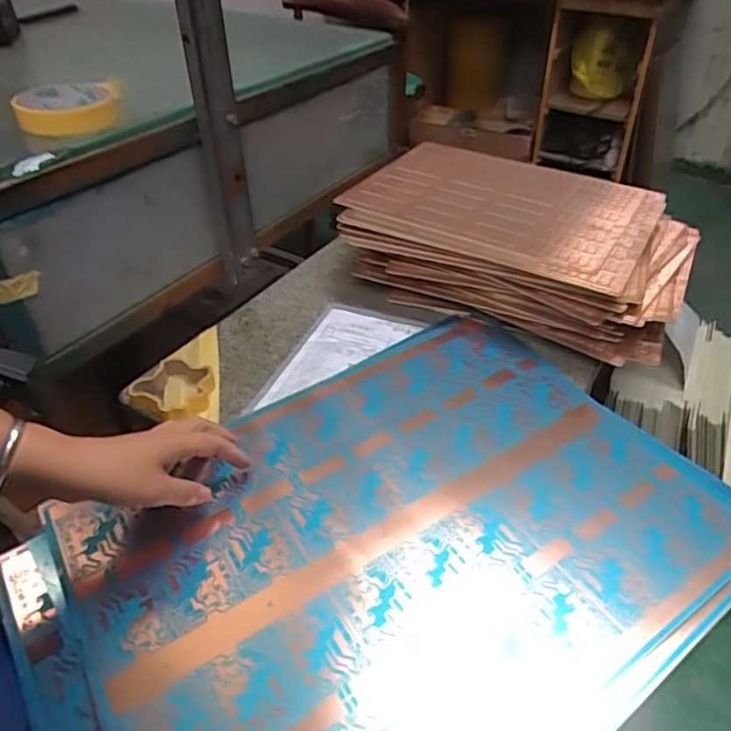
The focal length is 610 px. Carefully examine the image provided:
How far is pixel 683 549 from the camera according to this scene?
0.478 m

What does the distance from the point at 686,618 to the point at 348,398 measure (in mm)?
349

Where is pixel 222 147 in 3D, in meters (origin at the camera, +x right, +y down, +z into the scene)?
(-0.149, -0.228, 0.637)

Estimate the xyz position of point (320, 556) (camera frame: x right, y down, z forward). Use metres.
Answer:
(-0.035, 0.153, 0.491)

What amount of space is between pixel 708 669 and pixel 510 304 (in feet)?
2.186

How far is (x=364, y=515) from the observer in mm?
518

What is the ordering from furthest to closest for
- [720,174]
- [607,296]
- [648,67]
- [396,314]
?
[720,174] → [648,67] → [396,314] → [607,296]

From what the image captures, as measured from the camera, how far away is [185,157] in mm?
615

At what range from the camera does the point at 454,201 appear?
752 millimetres

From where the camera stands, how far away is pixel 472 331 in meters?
0.714

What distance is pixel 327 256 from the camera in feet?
2.776

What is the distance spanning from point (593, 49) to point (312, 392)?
5.498 feet

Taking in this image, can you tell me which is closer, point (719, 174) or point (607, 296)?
point (607, 296)

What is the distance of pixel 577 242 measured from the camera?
663 mm

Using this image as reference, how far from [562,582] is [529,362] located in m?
0.261

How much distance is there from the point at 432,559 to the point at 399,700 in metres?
0.109

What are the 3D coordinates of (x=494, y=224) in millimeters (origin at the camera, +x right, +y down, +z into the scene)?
(154, -168, 711)

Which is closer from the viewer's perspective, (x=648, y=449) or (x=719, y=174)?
(x=648, y=449)

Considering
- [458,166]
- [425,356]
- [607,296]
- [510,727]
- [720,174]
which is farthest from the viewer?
[720,174]

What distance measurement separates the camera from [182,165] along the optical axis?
61.6 centimetres

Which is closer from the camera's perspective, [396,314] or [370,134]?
[396,314]

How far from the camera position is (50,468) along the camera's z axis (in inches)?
17.13

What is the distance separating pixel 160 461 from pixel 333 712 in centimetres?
21.6
